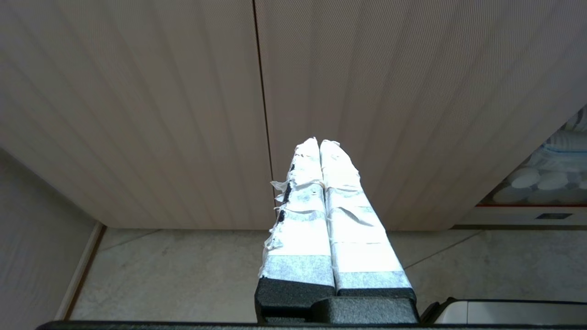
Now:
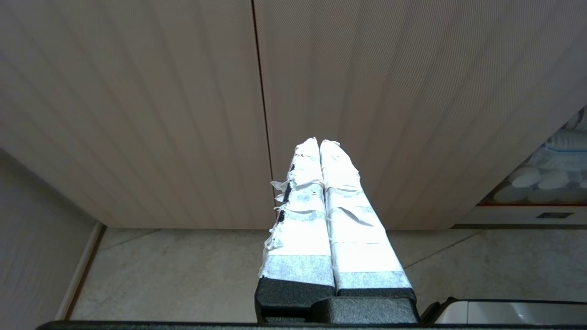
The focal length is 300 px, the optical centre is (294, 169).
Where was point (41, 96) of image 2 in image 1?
[42, 96]
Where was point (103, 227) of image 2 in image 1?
[103, 227]
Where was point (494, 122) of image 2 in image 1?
[493, 123]
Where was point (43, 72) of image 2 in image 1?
[44, 72]
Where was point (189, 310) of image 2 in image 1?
[189, 310]
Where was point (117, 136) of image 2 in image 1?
[117, 137]
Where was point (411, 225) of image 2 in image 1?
[411, 225]
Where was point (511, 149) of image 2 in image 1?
[510, 149]
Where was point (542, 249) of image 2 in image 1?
[542, 249]
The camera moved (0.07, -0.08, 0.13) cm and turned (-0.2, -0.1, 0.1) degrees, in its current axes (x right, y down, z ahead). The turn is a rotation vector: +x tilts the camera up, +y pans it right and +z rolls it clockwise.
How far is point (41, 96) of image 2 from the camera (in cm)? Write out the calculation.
In image 1: (42, 96)
Lens distortion: small
Without the rotation = (42, 96) rotated by (0.2, 0.1, -0.1) degrees = (43, 95)
Shift in x = 43 − 41 = 2 px, too small to triangulate
Depth by eye ≈ 37.5 cm
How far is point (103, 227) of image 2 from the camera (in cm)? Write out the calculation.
In image 1: (103, 227)
Lens distortion: small
Without the rotation = (103, 227) rotated by (0.2, 0.1, -0.1) degrees = (104, 226)
Shift in x = 104 − 103 = 1 px, too small to triangulate
Depth by eye ≈ 78.0 cm
